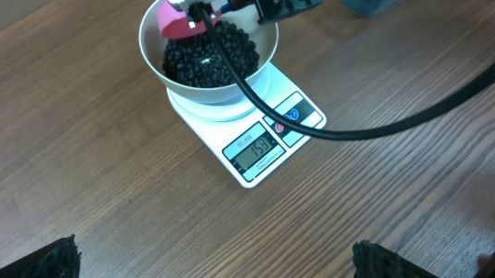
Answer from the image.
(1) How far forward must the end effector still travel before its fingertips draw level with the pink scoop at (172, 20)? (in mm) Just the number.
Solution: 294
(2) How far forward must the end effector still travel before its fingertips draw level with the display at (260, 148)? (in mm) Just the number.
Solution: 283
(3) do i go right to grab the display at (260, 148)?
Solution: Yep
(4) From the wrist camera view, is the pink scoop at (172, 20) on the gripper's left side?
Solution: Yep
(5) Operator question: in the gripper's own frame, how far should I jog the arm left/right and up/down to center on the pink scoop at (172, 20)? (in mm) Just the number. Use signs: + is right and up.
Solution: -58, 56
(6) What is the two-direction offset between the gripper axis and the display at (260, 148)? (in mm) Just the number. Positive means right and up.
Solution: 49, -98
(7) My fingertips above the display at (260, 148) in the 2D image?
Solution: Nope
